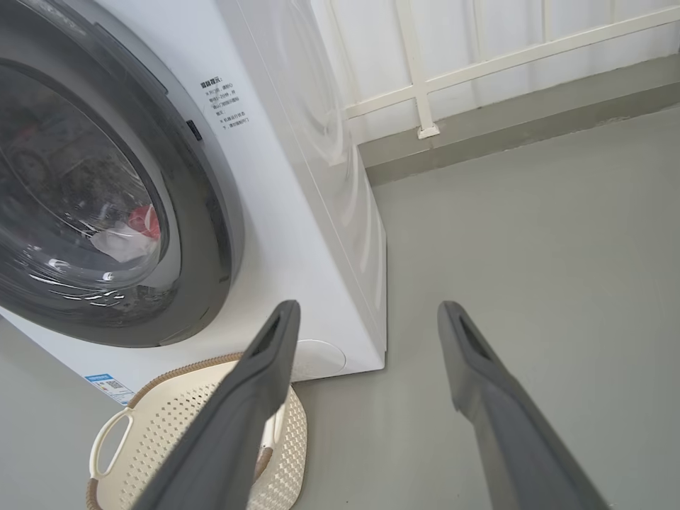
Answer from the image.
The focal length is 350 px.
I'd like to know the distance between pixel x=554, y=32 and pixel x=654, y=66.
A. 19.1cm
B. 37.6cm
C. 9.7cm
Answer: B. 37.6cm
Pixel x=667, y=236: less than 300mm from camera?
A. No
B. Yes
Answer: A. No
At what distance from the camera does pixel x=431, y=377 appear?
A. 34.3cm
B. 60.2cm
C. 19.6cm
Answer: B. 60.2cm
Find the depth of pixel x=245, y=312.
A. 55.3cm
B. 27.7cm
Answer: A. 55.3cm
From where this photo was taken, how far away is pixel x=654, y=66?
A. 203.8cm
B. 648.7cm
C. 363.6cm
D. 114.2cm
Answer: D. 114.2cm
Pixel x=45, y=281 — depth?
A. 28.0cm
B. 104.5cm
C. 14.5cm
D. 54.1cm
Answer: D. 54.1cm
